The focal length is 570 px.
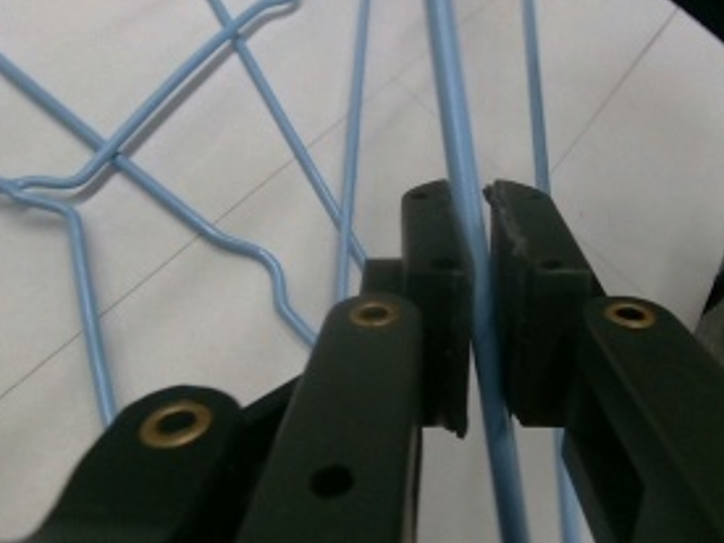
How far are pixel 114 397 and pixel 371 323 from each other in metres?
0.142

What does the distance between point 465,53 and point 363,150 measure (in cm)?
9.8

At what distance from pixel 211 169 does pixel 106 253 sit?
5.2cm

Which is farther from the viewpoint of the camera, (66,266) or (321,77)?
(321,77)

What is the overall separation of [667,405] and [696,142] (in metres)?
0.342

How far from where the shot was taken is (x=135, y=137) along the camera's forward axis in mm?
235

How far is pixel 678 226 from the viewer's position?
300mm

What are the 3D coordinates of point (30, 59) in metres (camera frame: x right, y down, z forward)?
(-0.127, -0.082, 0.238)

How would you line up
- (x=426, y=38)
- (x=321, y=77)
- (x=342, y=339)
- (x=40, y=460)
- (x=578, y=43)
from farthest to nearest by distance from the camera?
(x=578, y=43), (x=426, y=38), (x=321, y=77), (x=40, y=460), (x=342, y=339)

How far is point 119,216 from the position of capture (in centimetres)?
21.9

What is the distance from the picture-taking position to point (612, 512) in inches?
2.68

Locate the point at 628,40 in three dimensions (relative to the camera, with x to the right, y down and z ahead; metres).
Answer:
(0.177, -0.154, 0.360)

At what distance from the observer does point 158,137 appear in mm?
238

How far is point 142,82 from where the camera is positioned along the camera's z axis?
24.7cm

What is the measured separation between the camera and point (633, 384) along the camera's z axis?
62mm

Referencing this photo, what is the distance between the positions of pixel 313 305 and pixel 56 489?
99 millimetres

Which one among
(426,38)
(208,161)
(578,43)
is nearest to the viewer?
(208,161)

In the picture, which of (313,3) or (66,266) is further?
(313,3)

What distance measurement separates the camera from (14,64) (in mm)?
234

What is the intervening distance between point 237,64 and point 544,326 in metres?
0.223

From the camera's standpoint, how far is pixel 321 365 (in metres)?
0.071

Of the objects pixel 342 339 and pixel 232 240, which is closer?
pixel 342 339

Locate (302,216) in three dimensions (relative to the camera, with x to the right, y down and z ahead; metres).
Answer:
(-0.023, -0.023, 0.240)
